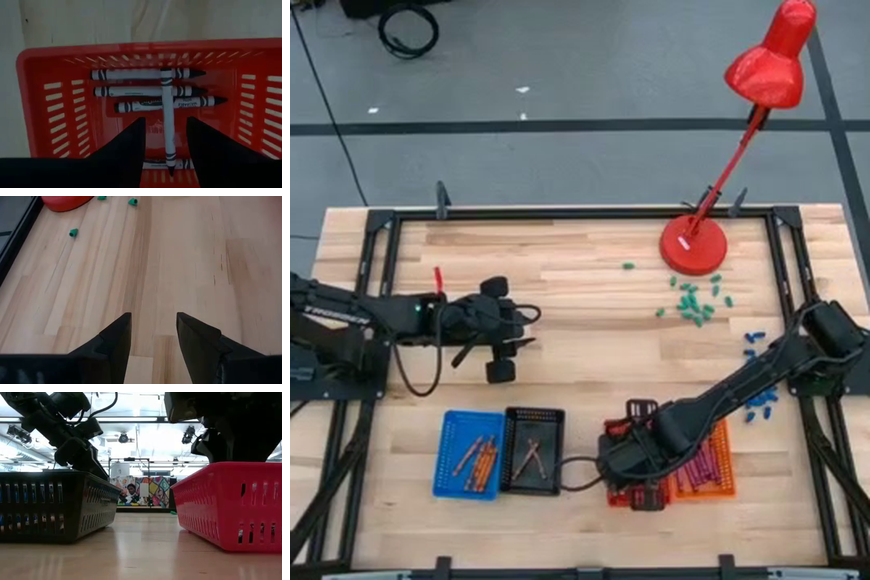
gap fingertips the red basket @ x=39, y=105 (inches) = 3.0
